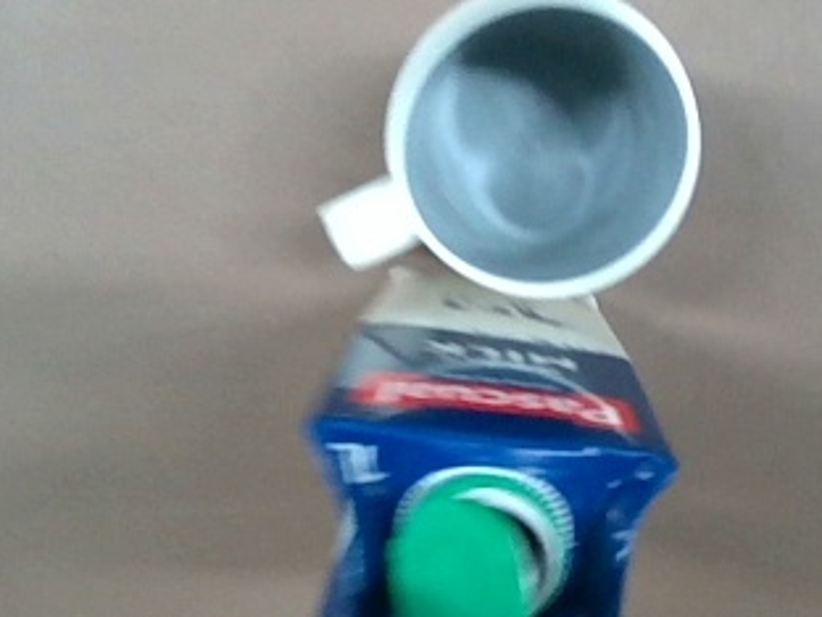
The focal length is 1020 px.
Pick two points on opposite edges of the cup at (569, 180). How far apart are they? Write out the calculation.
Actual size ≈ 8.3 cm
Edges: (395, 81), (670, 238)
Size in the image = √((670 − 395)² + (238 − 81)²) = 317 px
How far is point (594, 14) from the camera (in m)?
0.27
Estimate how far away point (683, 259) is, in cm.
37.3
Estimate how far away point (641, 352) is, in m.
0.38
